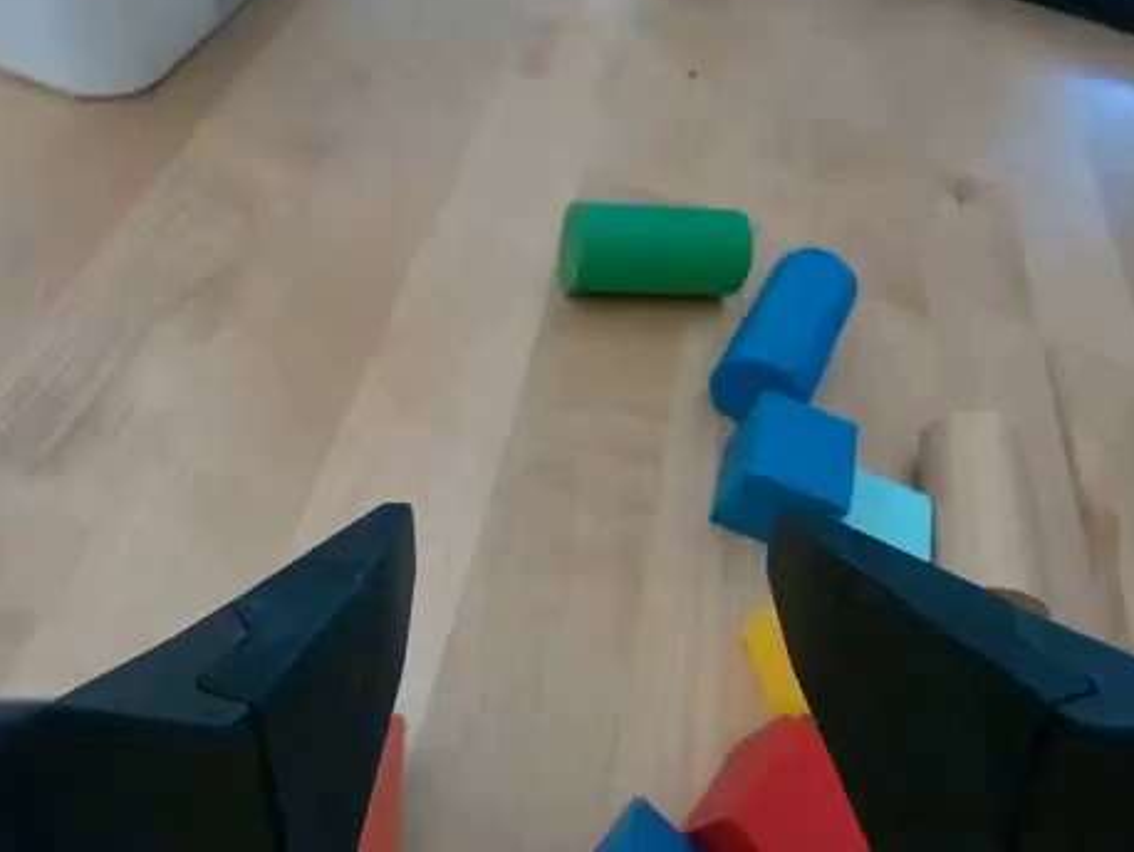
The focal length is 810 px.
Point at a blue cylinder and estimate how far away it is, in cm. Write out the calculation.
Pixel: (783, 345)
Edge pixels: (745, 315), (827, 361)
Size in the image = √((827 − 745)² + (361 − 315)²) = 94 px
Physical size ≈ 2.9 cm
Distance from the camera = focal length × physical size ÷ size in the image = 810 × 2.9 ÷ 94 = 25.0 cm
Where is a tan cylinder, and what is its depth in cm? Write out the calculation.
Pixel: (969, 469)
Edge pixels: (935, 526), (1028, 508)
Size in the image = √((1028 − 935)² + (526 − 508)²) = 95 px
Physical size ≈ 2.6 cm
Distance from the camera = focal length × physical size ÷ size in the image = 810 × 2.6 ÷ 95 = 22.2 cm
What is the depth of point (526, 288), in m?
0.276
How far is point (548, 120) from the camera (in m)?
0.333
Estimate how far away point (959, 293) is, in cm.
31.7
